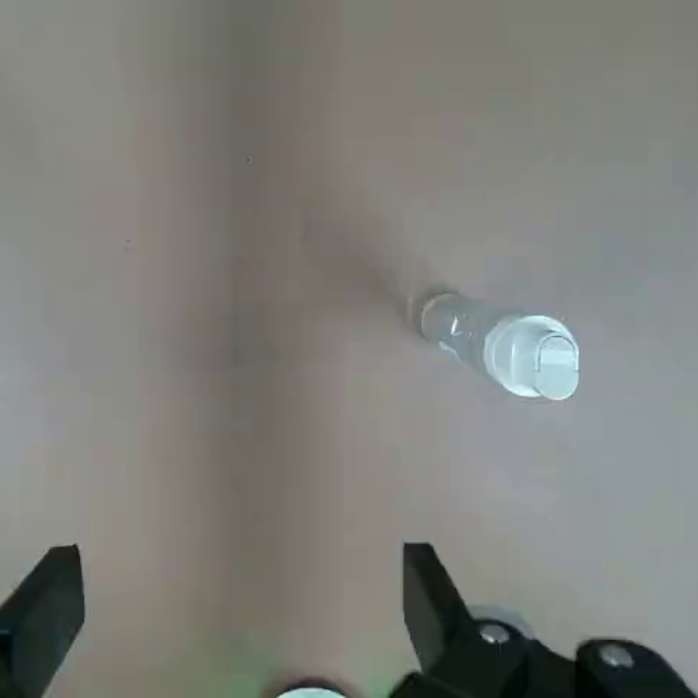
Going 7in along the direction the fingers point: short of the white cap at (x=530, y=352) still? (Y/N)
Y

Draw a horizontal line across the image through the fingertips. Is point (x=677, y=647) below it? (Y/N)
Y

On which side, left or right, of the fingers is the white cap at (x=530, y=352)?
right

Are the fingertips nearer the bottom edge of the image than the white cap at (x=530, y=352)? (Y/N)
Y

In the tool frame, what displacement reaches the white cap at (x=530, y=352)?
right 7.1in, up 1.1in, forward 9.3in

